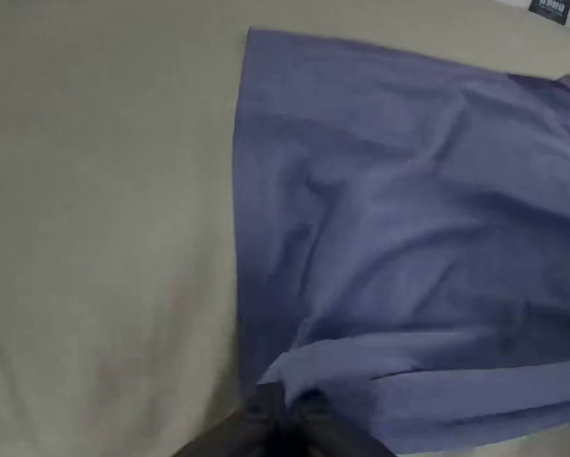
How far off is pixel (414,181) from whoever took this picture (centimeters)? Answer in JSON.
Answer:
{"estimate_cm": 26.9}
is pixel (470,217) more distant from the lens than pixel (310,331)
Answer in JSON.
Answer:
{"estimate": true}
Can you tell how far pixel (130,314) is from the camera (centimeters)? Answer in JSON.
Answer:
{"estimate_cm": 19.5}
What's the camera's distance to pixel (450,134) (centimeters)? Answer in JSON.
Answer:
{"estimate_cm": 31.4}
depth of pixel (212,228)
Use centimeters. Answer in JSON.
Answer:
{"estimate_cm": 23.6}
